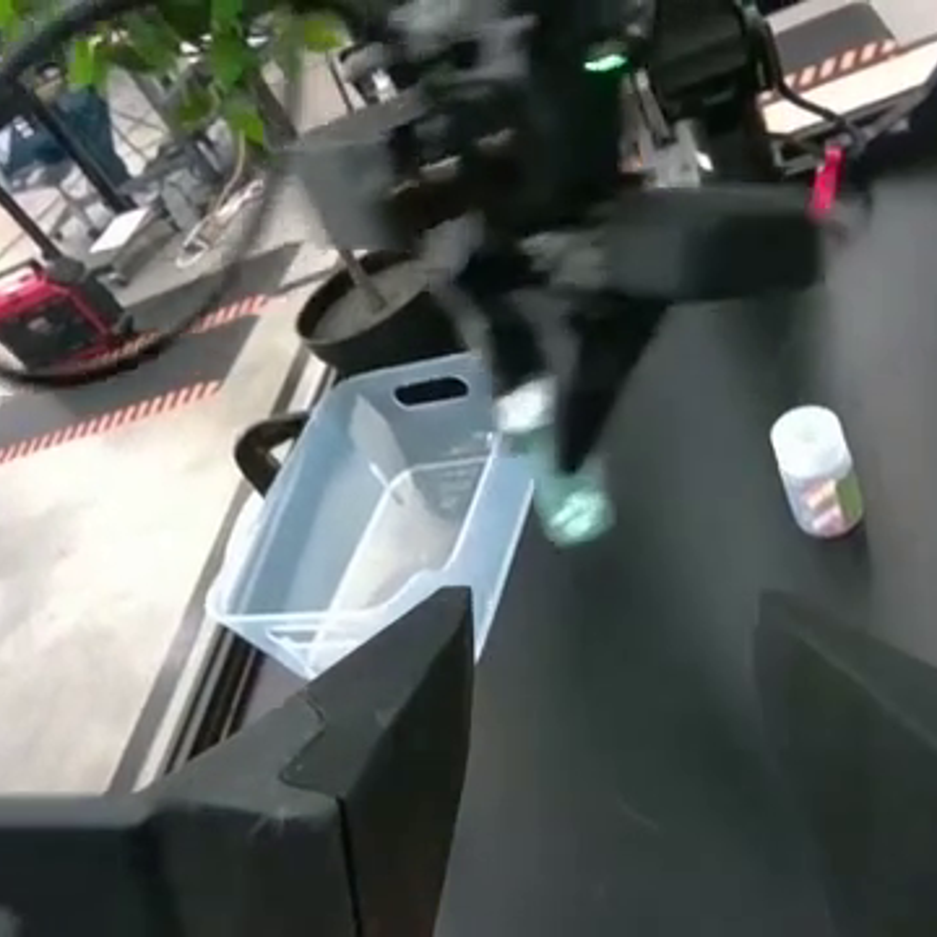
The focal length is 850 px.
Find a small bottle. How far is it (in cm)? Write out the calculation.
Pixel: (808, 438)
Edges: (798, 410), (837, 534)
Span in pixels = √((837 - 798)² + (534 - 410)²) = 130 px
Real span ≈ 6.6 cm
Distance from the camera = focal length × real span / span in pixels = 850 × 6.6 / 130 = 43.2 cm
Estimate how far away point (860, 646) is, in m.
0.09
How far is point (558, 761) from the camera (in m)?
0.40
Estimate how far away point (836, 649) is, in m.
0.09
